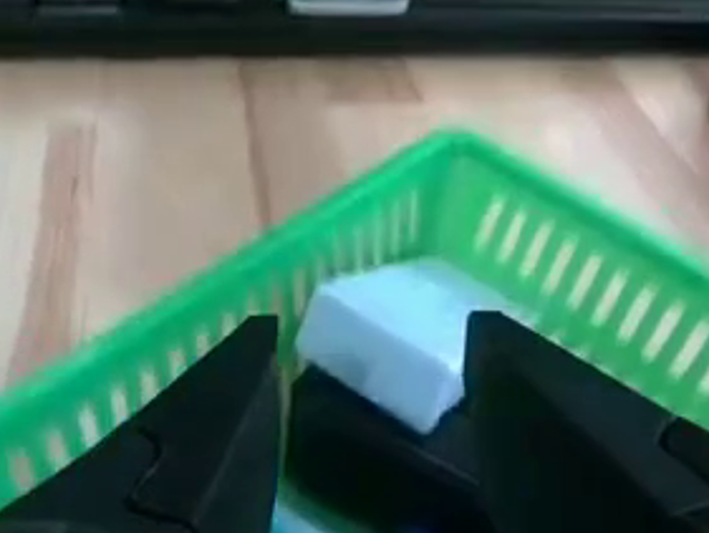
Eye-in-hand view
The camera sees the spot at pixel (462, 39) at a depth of 13.8 inches.
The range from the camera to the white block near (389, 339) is 6.6 inches.
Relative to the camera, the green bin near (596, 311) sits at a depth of 8.2 inches.
